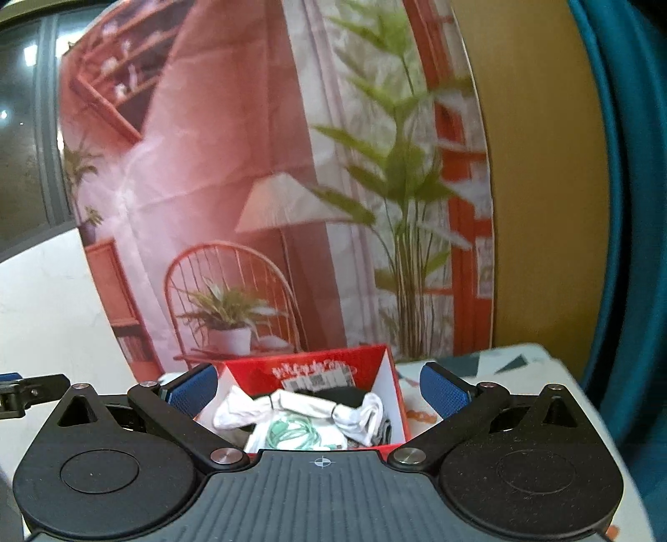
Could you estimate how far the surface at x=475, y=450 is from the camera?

roughly 5.4 cm

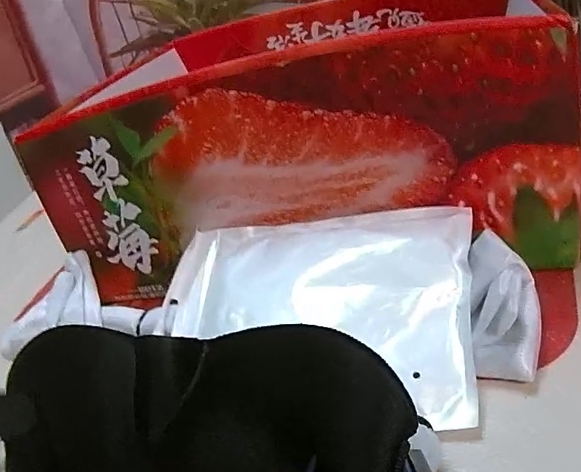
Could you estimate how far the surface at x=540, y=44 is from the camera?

roughly 19.9 cm

